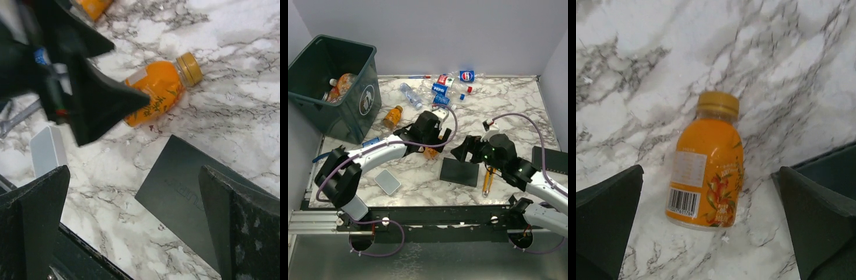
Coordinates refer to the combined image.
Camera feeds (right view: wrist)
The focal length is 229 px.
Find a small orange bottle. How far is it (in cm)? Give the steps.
Position in the image: (705, 175)
Edges: (699, 226), (721, 92)
Size in the image = √((721 − 699)² + (226 − 92)²) = 136 px
Physical size ≈ 11.5 cm
Distance from the camera = focal length × physical size / size in the image = 229 × 11.5 / 136 = 19.4 cm
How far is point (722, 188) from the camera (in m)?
0.185
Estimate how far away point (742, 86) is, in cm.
24.2
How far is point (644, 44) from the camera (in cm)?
23.8
